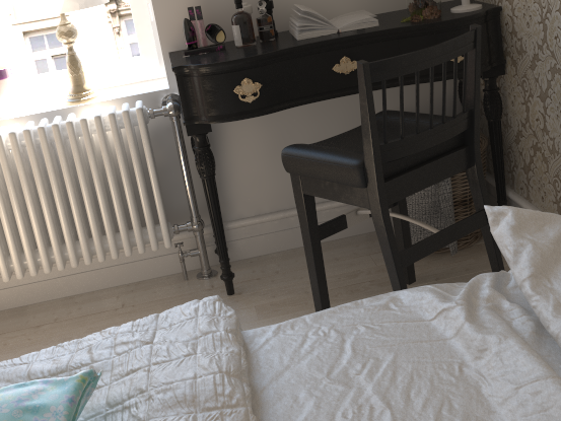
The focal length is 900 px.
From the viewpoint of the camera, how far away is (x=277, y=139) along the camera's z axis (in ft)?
10.9

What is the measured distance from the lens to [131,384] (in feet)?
4.96

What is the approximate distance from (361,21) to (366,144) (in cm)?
79

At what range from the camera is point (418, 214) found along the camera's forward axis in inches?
121

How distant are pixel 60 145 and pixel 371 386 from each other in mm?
1852

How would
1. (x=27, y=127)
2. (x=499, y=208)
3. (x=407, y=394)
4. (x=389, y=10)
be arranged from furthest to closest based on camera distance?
1. (x=389, y=10)
2. (x=27, y=127)
3. (x=499, y=208)
4. (x=407, y=394)

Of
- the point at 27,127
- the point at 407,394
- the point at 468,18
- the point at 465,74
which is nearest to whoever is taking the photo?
the point at 407,394

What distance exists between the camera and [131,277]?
11.1 feet

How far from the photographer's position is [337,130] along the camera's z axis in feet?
10.9

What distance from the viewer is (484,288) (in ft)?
5.62

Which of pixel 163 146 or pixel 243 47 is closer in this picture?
pixel 243 47

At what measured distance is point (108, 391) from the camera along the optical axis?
1.54 meters

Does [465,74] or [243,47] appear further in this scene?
[243,47]

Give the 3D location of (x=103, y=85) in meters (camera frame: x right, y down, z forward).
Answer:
(-0.68, -0.48, 3.42)

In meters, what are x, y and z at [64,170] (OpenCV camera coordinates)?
(-0.74, -0.14, 3.06)

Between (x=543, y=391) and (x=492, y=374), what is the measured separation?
0.41 feet

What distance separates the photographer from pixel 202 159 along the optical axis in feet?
9.67

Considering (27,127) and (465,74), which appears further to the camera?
(27,127)

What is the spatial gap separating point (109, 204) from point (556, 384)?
2173 mm

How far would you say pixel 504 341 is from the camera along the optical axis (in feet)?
4.83

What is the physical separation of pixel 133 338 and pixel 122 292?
1675mm

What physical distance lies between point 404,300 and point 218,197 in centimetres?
136

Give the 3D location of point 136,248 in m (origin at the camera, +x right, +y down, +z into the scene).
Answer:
(-0.53, 0.14, 3.34)
